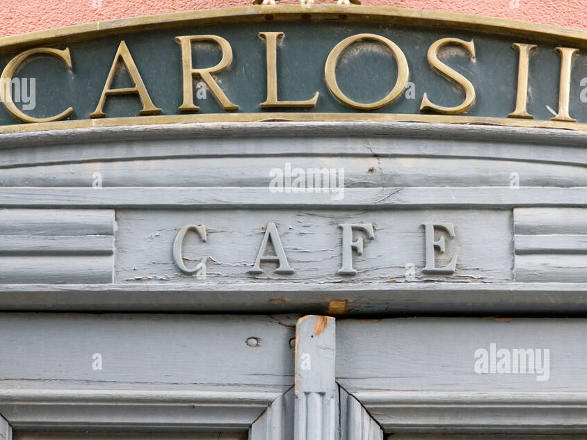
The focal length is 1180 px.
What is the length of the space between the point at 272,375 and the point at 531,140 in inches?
35.6

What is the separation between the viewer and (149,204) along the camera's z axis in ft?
9.97

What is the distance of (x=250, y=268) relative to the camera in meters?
3.00

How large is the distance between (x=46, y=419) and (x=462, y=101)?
1352 millimetres

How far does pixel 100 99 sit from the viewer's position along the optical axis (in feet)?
10.3

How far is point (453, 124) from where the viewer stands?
10.0ft

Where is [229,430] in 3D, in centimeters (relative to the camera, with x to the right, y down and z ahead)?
(-16, 54, 304)

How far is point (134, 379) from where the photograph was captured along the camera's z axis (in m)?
3.02

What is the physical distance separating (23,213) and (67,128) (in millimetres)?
249

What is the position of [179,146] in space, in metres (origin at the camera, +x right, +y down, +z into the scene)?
(-0.30, -0.19, 3.09)

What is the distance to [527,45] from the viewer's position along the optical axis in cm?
314

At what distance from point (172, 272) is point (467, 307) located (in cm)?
76

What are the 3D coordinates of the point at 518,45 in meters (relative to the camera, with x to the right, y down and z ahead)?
(0.60, -0.46, 3.14)

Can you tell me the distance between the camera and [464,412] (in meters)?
3.01

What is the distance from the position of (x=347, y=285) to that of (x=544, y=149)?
24.8 inches

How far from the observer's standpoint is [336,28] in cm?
317

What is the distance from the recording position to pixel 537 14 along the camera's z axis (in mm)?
3376

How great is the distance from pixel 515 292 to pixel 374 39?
2.51ft
